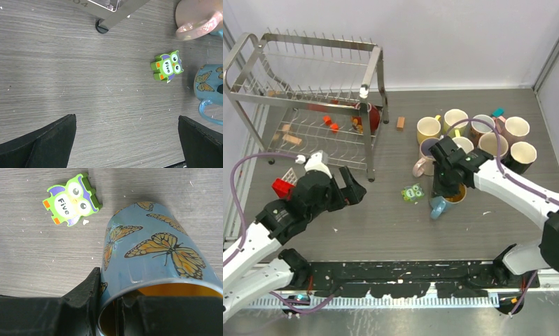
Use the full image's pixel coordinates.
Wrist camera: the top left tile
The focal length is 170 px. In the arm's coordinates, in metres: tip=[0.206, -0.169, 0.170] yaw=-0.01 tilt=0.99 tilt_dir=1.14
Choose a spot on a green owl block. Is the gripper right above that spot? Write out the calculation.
Green owl block: at (167, 66)
Where the gripper would land: (77, 107)
Gap right in the image ≈ 0.174 m
Gap up in the image ≈ 0.080 m
Image right, in the arm's axes = (cos(yaw), sin(yaw)) = (cos(-0.01), sin(-0.01)) = (1.000, -0.010)
Image up, in the arm's axes = (-sin(yaw), cos(yaw)) = (0.010, 1.000)
Move = gap right × image right + gap up × image up = 0.174 × (1.000, -0.010) + 0.080 × (0.010, 1.000) = (0.175, 0.078) m
Target = tip + move = (0.206, -0.169) + (0.175, 0.078) = (0.381, -0.091) m
Distance to move = √(0.175² + 0.078²) = 0.192 m
Lined up (within 0.02 m)? 0.192 ≥ 0.02, so no
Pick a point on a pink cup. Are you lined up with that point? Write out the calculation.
Pink cup: at (204, 16)
Where the gripper would land: (77, 107)
Gap right in the image ≈ 0.206 m
Gap up in the image ≈ 0.166 m
Image right, in the arm's axes = (cos(yaw), sin(yaw)) = (cos(-0.01), sin(-0.01)) = (1.000, -0.010)
Image up, in the arm's axes = (-sin(yaw), cos(yaw)) = (0.010, 1.000)
Move = gap right × image right + gap up × image up = 0.206 × (1.000, -0.010) + 0.166 × (0.010, 1.000) = (0.208, 0.164) m
Target = tip + move = (0.206, -0.169) + (0.208, 0.164) = (0.414, -0.005) m
Distance to move = √(0.208² + 0.164²) = 0.265 m
Lined up (within 0.02 m)? 0.265 ≥ 0.02, so no
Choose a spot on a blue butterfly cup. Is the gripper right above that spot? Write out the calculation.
Blue butterfly cup: at (216, 82)
Where the gripper would land: (77, 107)
Gap right in the image ≈ 0.237 m
Gap up in the image ≈ 0.046 m
Image right, in the arm's axes = (cos(yaw), sin(yaw)) = (cos(-0.01), sin(-0.01)) = (1.000, -0.010)
Image up, in the arm's axes = (-sin(yaw), cos(yaw)) = (0.010, 1.000)
Move = gap right × image right + gap up × image up = 0.237 × (1.000, -0.010) + 0.046 × (0.010, 1.000) = (0.237, 0.044) m
Target = tip + move = (0.206, -0.169) + (0.237, 0.044) = (0.443, -0.125) m
Distance to move = √(0.237² + 0.044²) = 0.241 m
Lined up (within 0.02 m)? 0.241 ≥ 0.02, so no
